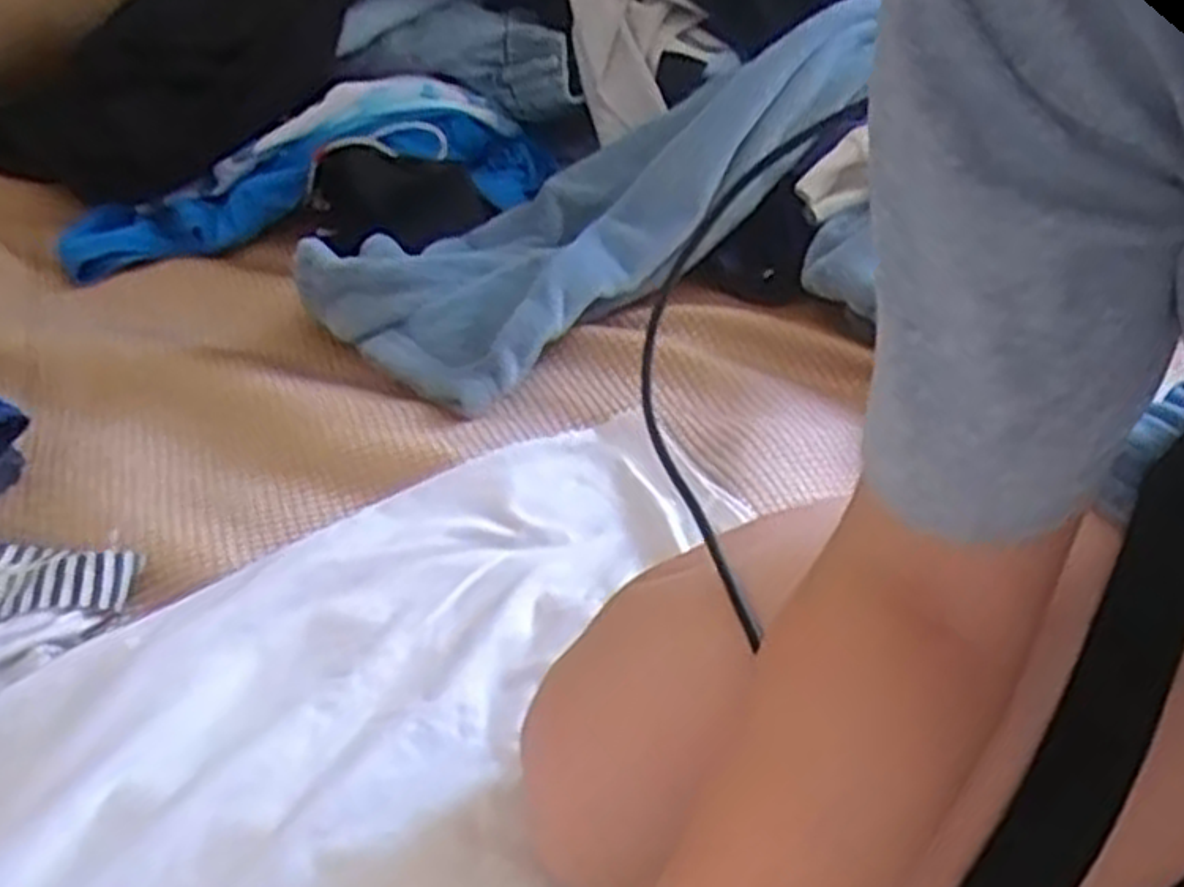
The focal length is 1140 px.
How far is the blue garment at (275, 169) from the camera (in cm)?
93.2
